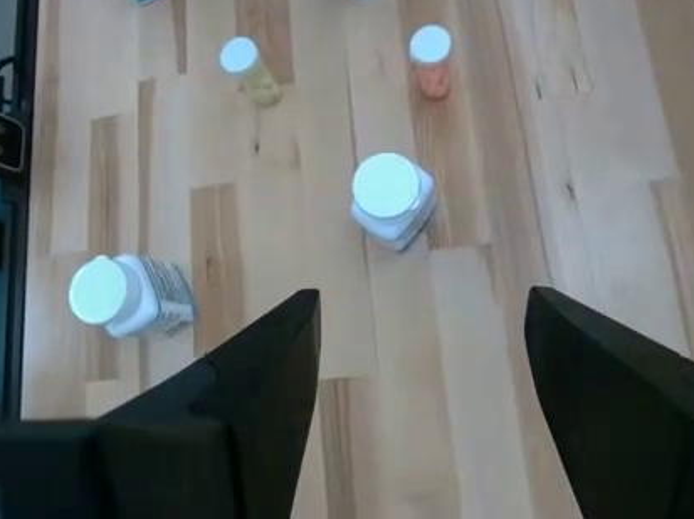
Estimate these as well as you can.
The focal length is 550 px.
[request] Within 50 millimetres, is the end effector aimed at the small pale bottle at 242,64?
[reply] no
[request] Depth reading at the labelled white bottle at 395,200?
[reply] approximately 309 millimetres
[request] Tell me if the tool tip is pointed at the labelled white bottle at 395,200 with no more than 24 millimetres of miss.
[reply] no
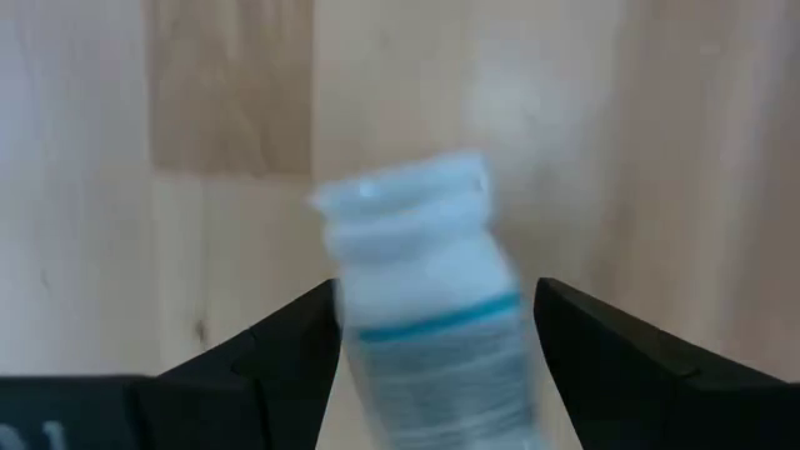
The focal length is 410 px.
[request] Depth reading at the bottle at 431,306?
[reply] approximately 98 millimetres
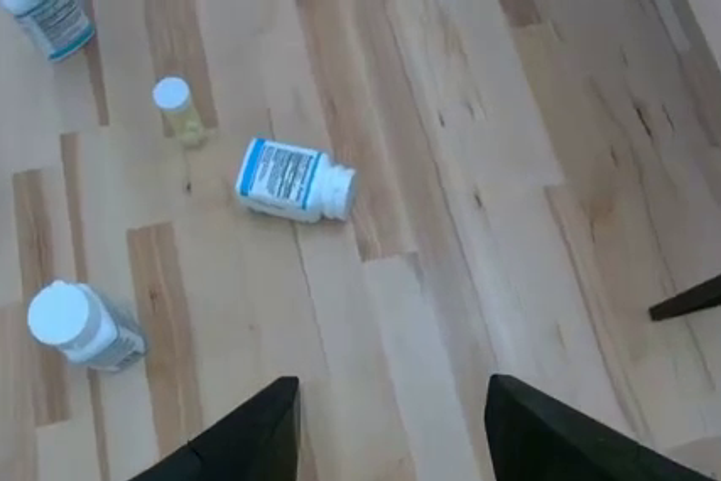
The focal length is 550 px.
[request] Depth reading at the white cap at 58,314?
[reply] approximately 337 millimetres
